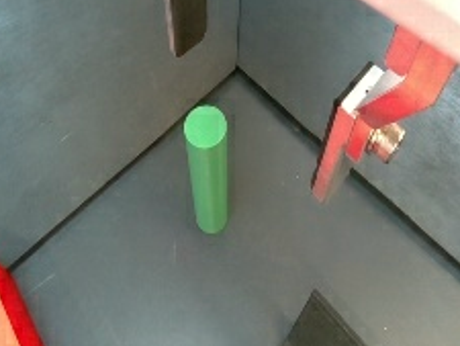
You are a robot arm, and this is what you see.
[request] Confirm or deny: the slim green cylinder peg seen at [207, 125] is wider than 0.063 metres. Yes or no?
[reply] no
